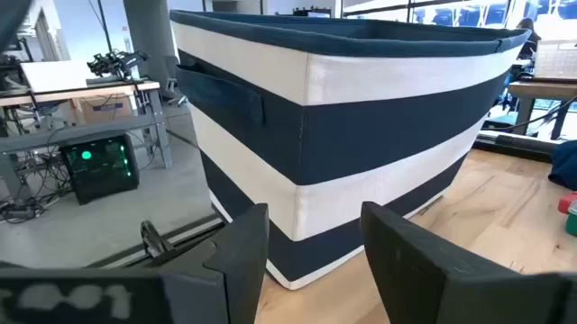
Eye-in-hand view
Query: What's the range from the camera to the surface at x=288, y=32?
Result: 17.0 centimetres.
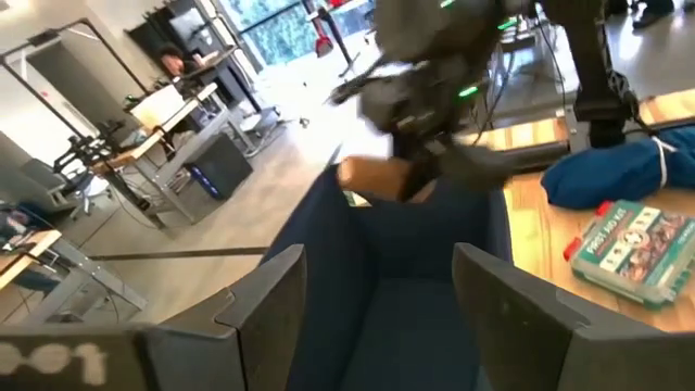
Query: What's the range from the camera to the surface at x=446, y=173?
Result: 31.0 centimetres.
